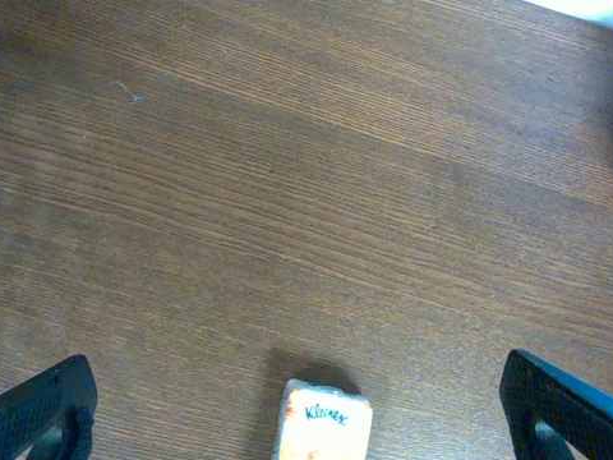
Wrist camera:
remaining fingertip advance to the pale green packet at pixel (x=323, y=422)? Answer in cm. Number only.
10
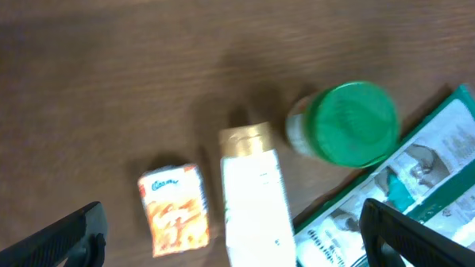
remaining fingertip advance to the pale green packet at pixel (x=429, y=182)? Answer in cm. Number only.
14
